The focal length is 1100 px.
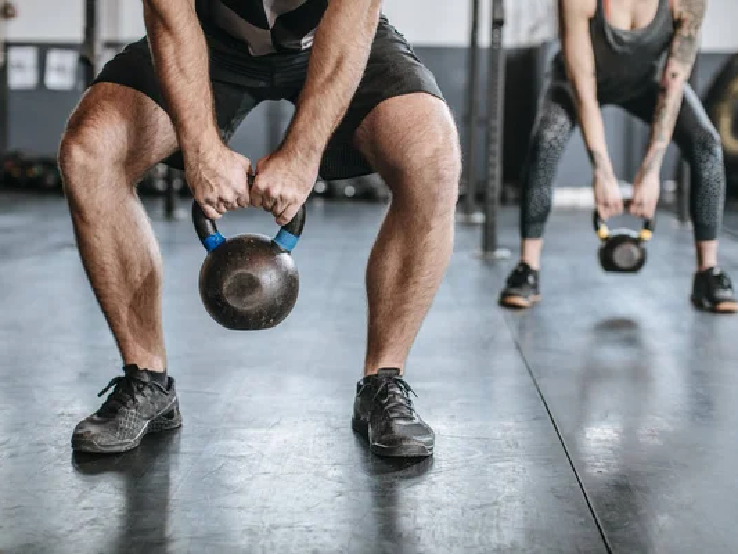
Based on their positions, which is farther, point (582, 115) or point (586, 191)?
point (586, 191)

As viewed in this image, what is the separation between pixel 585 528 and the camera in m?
1.26

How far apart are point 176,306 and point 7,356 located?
0.69m

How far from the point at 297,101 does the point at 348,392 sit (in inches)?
21.4

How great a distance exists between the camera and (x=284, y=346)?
236cm

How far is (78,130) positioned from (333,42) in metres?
0.39

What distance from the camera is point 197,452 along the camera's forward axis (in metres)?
1.58

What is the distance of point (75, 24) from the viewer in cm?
772

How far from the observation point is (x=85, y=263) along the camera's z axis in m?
1.66

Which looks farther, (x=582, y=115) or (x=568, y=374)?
(x=582, y=115)

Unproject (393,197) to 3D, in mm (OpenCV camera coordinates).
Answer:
(38, -121, 1672)

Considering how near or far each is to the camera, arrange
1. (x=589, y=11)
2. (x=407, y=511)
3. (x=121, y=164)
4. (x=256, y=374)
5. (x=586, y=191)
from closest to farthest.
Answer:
(x=407, y=511), (x=121, y=164), (x=256, y=374), (x=589, y=11), (x=586, y=191)

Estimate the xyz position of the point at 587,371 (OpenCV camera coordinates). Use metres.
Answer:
(0.43, 0.19, 2.16)

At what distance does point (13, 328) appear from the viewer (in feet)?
8.35

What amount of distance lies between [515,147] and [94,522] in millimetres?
6220

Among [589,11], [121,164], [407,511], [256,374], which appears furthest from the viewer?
[589,11]

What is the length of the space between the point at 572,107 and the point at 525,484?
5.82 feet

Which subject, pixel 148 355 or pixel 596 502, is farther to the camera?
pixel 148 355

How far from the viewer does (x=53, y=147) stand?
7.66 metres

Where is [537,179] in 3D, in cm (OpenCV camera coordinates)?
(47, -27, 306)

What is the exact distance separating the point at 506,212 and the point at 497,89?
239 centimetres

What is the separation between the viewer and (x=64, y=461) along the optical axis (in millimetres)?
1527

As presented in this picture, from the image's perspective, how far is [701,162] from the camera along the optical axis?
9.72 feet
